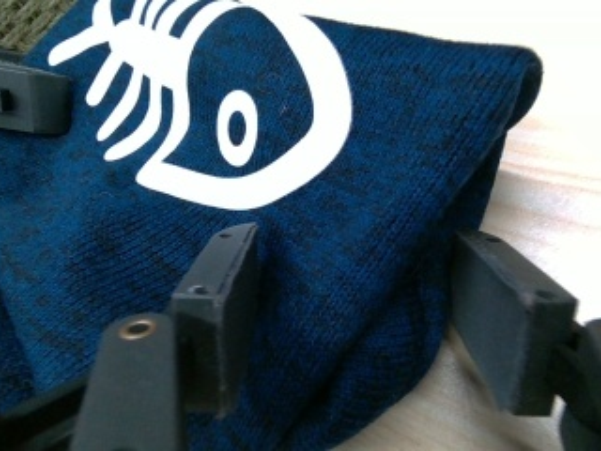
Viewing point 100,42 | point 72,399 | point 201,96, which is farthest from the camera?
point 100,42

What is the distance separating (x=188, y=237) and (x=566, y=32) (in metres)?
0.15

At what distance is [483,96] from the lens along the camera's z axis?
0.254 feet

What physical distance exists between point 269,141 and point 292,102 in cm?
1.2

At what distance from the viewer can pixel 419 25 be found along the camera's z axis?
0.564ft

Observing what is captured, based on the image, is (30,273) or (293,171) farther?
(30,273)

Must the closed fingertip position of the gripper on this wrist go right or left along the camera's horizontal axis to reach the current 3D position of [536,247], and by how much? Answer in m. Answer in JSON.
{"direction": "right", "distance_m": 0.054}

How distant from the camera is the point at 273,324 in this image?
0.301 ft

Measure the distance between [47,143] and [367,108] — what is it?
14.4cm

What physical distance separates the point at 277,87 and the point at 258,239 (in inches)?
1.91

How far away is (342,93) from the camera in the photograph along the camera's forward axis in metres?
0.10

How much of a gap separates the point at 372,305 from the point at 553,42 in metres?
0.12

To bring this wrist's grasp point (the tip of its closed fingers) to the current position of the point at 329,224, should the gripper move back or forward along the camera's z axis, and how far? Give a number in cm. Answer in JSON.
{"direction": "back", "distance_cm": 2.1}

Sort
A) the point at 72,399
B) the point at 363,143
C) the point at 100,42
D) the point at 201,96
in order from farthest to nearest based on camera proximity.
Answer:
the point at 100,42
the point at 201,96
the point at 363,143
the point at 72,399

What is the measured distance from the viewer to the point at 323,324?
0.276ft

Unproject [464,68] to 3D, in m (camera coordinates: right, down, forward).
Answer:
(0.033, -0.031, 0.081)

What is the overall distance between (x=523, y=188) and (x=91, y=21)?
0.19m

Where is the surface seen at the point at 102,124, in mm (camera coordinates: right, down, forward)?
(-78, -40, 162)

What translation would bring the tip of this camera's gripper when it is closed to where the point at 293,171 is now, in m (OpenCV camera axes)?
(-0.014, -0.022, -0.012)

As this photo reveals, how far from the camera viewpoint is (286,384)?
0.09 metres

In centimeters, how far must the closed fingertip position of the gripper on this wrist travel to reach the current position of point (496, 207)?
5.0

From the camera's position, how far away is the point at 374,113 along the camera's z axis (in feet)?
0.29

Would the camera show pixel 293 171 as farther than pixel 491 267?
Yes

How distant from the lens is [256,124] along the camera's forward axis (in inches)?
4.24

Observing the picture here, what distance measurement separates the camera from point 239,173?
11.1 cm

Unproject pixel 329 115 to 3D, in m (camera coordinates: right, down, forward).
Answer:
(0.007, -0.026, 0.096)

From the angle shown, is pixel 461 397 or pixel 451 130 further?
pixel 461 397
